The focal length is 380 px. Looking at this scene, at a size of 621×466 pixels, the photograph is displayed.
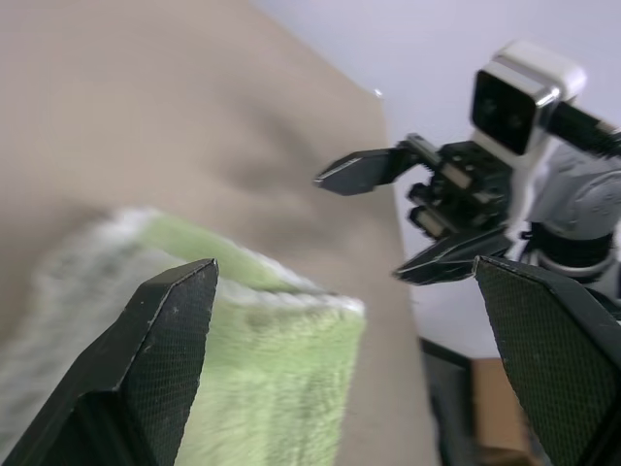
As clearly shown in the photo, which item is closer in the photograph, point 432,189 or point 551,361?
point 551,361

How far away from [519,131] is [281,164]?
19.2 cm

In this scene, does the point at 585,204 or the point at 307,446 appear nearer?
the point at 307,446

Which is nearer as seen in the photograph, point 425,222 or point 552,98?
point 552,98

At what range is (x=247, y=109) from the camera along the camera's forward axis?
343mm

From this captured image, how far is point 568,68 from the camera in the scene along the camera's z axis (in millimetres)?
170

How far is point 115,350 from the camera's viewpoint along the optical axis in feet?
0.20

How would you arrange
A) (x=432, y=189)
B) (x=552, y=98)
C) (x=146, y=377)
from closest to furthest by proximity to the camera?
(x=146, y=377)
(x=552, y=98)
(x=432, y=189)

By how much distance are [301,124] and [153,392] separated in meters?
0.35

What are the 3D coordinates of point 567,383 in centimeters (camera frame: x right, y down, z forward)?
(4.5, 2.6, 6.6)

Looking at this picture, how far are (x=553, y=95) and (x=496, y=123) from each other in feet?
0.10

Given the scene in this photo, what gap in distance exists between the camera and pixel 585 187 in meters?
0.26

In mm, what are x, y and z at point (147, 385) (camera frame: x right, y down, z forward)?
(-27, 26, 64)

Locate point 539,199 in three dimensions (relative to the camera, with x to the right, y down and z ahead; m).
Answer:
(0.161, -0.025, 0.268)

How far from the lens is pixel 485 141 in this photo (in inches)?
8.36

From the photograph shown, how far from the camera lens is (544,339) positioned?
72 mm

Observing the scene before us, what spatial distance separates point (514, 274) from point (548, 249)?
28.2 centimetres

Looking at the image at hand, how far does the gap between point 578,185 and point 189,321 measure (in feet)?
0.90

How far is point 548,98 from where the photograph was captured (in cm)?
17.0

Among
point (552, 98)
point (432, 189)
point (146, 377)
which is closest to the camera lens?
point (146, 377)

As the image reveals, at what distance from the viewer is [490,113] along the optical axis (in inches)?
7.77

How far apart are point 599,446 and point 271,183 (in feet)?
0.88

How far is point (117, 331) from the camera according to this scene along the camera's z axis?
0.07 metres
